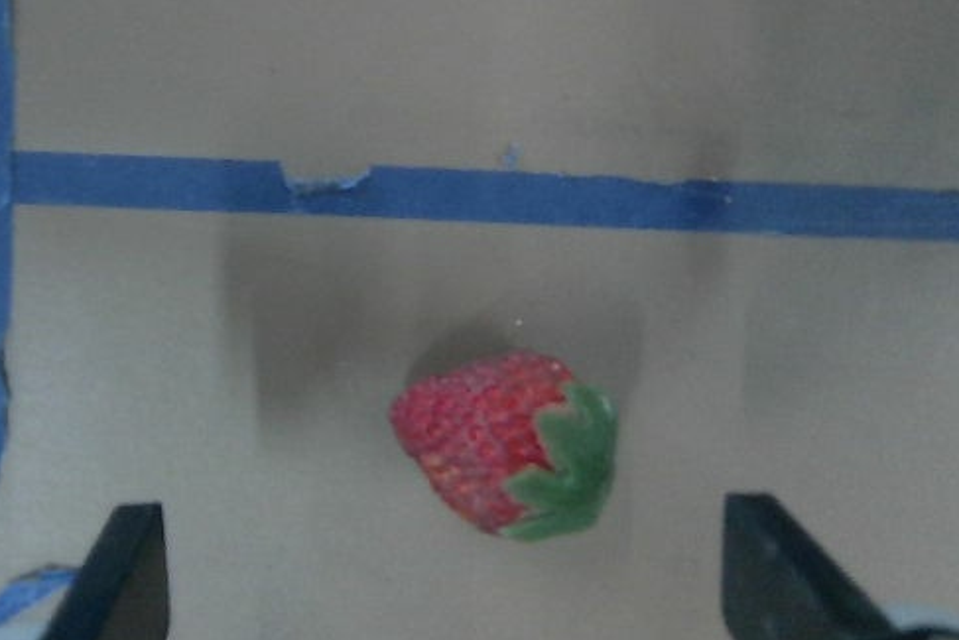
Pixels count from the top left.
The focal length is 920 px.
does the tool need to go right to center on the red strawberry seen at (x=512, y=442)
(Y/N) -> Y
How far does the red strawberry seen at (x=512, y=442) lie from the point of view of this shot in centimetres? -> About 14.9 centimeters.
Which one, up or down in the camera frame, makes the tool point straight at the red strawberry seen at (x=512, y=442)? -> It has to go up to point at the red strawberry seen at (x=512, y=442).
